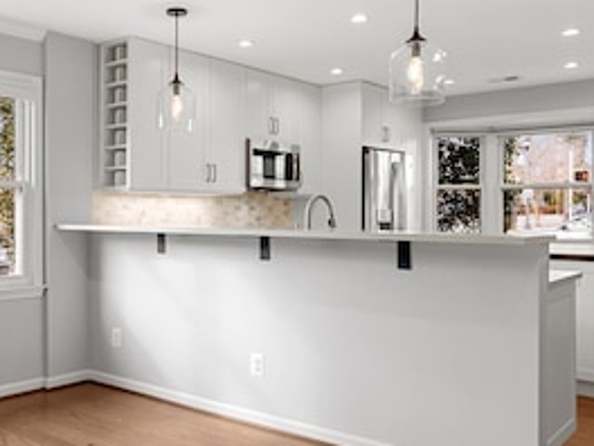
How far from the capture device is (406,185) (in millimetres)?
7253

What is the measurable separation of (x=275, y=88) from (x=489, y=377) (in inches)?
149

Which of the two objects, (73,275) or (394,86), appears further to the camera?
(73,275)

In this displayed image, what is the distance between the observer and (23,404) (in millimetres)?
4130

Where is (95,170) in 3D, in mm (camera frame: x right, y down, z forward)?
(-1484, -390, 4795)

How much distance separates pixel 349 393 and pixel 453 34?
271 centimetres

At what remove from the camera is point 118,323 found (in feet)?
15.0

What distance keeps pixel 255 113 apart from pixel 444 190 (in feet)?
8.85

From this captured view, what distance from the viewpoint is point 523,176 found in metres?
7.36

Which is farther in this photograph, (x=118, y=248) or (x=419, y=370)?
(x=118, y=248)

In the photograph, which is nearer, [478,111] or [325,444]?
[325,444]

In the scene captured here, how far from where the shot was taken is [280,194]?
6.59 metres

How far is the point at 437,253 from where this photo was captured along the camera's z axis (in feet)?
10.6

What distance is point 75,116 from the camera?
4.64 meters

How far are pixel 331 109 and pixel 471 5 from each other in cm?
272

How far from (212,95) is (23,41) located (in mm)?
1635

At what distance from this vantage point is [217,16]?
14.3 feet

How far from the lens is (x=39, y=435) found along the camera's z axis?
11.7ft

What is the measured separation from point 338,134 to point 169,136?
2255 mm

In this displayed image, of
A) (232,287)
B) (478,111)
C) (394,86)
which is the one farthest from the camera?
(478,111)

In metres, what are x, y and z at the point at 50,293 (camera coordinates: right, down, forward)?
(-1.71, 0.48, 4.50)

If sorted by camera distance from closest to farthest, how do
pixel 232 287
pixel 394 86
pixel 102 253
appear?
pixel 394 86 < pixel 232 287 < pixel 102 253

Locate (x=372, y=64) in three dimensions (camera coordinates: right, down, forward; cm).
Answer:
(61, -137, 592)
